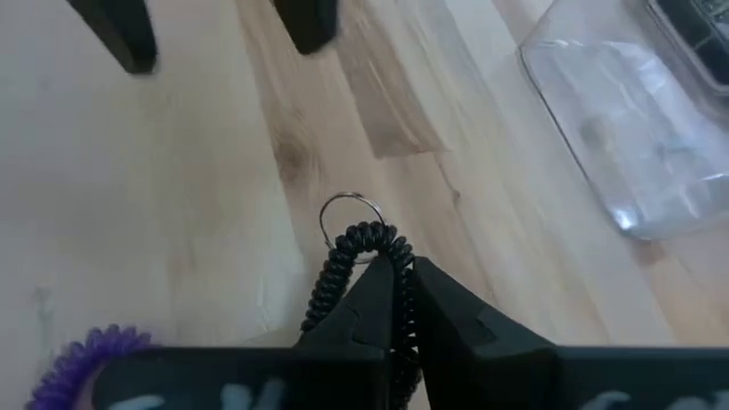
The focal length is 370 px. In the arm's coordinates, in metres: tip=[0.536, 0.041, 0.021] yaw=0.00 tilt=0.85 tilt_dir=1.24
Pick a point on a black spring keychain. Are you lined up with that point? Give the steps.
Black spring keychain: pixel (347, 256)
Where the gripper would land if it went straight down: (363, 292)
Gap right in the image ≈ -0.015 m
Gap up in the image ≈ 0.005 m
Image right, in the arm's axes = (cos(yaw), sin(yaw)) = (cos(0.00), sin(0.00)) = (1.000, 0.000)
Image up, in the arm's axes = (-sin(yaw), cos(yaw)) = (0.000, 1.000)
Move = gap right * image right + gap up * image up = -0.015 * (1.000, 0.000) + 0.005 * (0.000, 1.000) = (-0.015, 0.005) m
Goal = tip + move = (0.536, 0.041) + (-0.015, 0.005) = (0.521, 0.046) m
Distance to move = sqrt((-0.015)^2 + 0.005^2) = 0.016 m
Lined up (within 0.02 m)? 0.016 < 0.02, so yes
